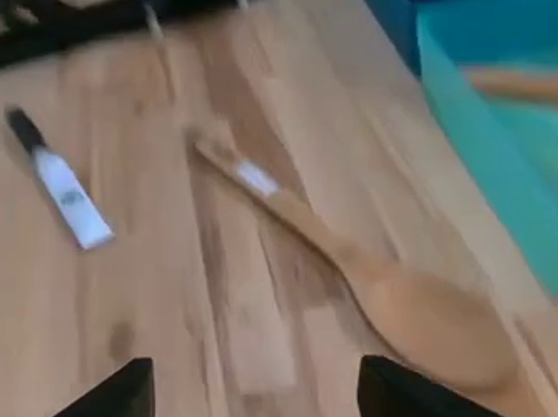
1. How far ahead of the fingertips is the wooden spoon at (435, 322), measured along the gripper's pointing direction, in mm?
In the gripper's forward direction, the gap from the tips to the wooden spoon at (435, 322) measures 198 millimetres.
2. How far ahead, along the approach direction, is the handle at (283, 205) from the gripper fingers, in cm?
The fingertips would draw level with the handle at (283, 205) after a forward move of 30.4 centimetres.
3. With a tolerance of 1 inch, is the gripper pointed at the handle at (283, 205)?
no
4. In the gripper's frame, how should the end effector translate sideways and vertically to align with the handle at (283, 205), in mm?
The alignment correction needed for the handle at (283, 205) in the gripper frame is 40 millimetres to the right and 31 millimetres down.
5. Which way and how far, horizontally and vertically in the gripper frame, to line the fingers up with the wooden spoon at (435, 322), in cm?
The sideways and vertical offset from the gripper's axis to the wooden spoon at (435, 322) is 12.0 centimetres to the right and 7.8 centimetres down.
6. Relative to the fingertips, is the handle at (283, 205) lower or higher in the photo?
The handle at (283, 205) is higher in the photo.
